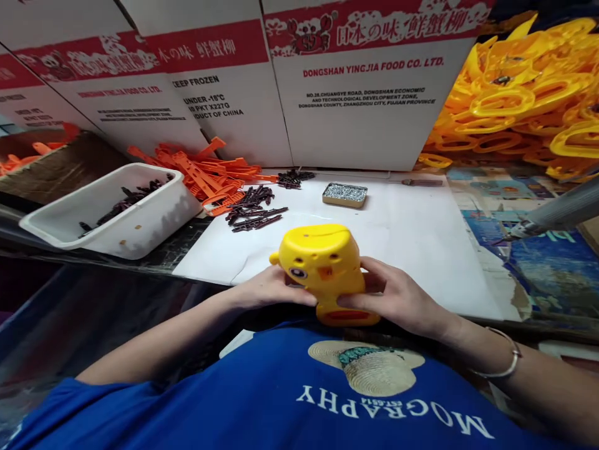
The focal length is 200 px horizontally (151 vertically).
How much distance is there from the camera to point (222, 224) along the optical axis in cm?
43.5

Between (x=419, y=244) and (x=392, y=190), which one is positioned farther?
(x=392, y=190)

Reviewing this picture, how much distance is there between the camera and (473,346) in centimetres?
18.7

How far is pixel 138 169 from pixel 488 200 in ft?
2.501

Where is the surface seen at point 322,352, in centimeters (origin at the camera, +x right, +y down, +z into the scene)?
(2.4, 17.6, 20.5)

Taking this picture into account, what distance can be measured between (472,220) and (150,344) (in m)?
0.567

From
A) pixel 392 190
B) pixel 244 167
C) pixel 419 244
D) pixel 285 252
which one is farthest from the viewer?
pixel 244 167

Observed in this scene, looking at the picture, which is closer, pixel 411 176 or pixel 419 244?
pixel 419 244

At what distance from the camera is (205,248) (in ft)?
1.307

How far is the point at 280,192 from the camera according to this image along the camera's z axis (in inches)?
18.95

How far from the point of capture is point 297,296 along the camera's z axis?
0.220 metres

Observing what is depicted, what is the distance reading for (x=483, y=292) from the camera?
294 millimetres

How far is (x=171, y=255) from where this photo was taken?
1.313 feet

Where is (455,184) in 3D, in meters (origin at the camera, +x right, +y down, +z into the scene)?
(0.358, -0.121, 0.448)

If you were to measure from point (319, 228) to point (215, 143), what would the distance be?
0.403m

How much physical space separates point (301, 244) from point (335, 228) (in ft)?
0.146

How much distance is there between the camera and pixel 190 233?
1.418ft

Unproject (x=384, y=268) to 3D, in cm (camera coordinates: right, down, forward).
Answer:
(9.9, 6.6, 22.7)

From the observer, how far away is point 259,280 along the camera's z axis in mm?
251

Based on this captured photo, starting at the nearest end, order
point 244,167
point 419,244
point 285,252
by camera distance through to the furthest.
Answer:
point 285,252 < point 419,244 < point 244,167

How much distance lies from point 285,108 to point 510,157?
57.8cm

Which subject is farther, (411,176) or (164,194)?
(411,176)

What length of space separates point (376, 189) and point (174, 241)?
1.561 feet
